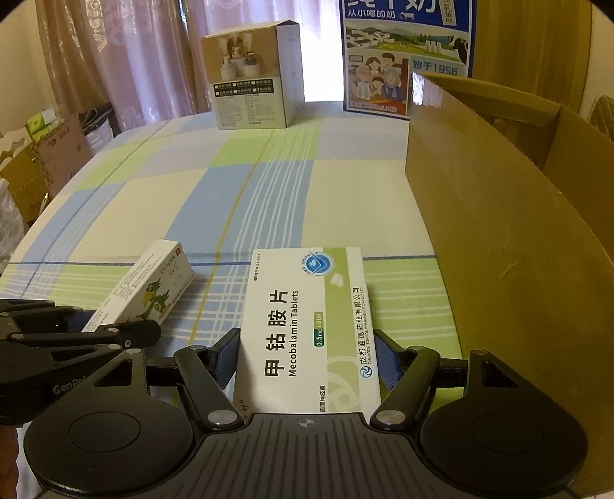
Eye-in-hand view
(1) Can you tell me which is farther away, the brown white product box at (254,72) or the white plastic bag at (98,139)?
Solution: the white plastic bag
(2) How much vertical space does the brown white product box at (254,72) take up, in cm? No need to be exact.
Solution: 17 cm
